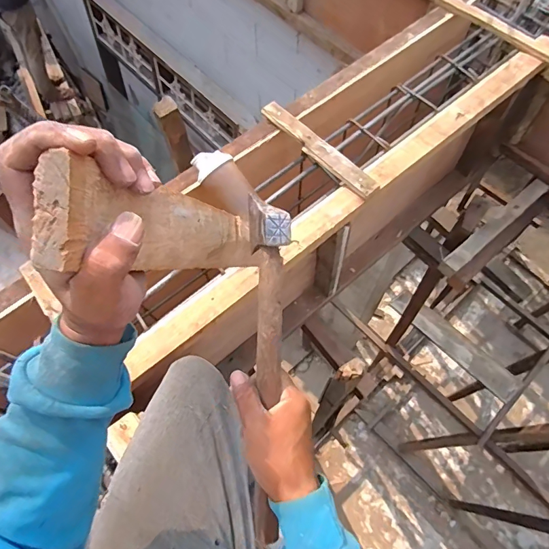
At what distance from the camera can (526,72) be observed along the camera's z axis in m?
0.969

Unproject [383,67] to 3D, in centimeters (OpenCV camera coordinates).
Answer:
(27.3, -51.7, 101.4)

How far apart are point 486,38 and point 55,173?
1302 mm

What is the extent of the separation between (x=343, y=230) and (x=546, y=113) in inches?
29.47

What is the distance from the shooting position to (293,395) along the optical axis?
38.1 cm

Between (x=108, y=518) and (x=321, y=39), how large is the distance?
67.52 inches

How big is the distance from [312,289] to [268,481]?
0.804 m

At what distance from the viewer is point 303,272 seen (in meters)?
1.023

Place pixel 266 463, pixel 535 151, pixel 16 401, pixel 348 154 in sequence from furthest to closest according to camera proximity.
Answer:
pixel 535 151 → pixel 348 154 → pixel 266 463 → pixel 16 401

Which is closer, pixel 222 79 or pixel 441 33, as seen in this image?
pixel 441 33

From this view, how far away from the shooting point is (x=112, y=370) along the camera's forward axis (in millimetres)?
296

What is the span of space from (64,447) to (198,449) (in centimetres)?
30.7

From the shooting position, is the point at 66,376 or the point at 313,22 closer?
the point at 66,376

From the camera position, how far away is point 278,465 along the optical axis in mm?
350

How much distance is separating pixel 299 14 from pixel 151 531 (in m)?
1.778

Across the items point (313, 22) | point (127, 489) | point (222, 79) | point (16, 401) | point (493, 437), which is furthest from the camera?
point (222, 79)

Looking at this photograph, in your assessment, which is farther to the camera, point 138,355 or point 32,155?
point 138,355

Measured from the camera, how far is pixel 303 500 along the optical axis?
1.134ft

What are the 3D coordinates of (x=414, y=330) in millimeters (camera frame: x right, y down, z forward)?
(772, 308, 2232)

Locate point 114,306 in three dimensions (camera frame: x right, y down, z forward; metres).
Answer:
(-0.089, 0.018, 0.224)

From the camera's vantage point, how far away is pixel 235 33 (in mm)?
2169

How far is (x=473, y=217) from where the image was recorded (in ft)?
3.628

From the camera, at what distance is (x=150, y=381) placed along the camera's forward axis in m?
0.701
